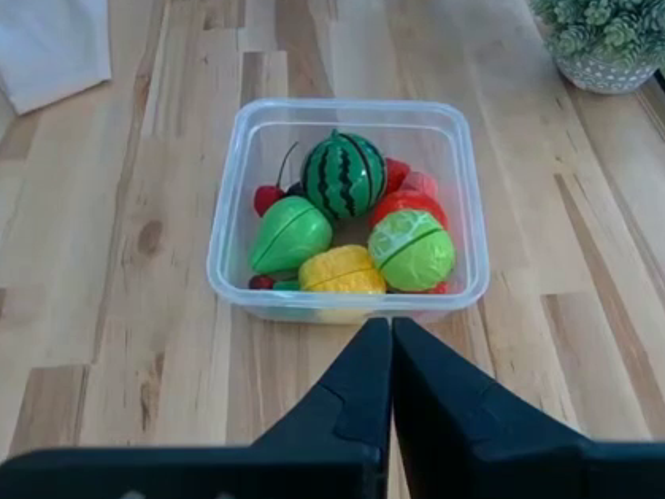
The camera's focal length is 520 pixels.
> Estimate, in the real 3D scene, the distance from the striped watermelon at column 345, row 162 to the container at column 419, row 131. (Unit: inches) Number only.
2.6
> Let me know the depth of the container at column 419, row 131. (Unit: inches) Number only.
15.4
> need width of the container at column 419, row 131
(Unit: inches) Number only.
6.8
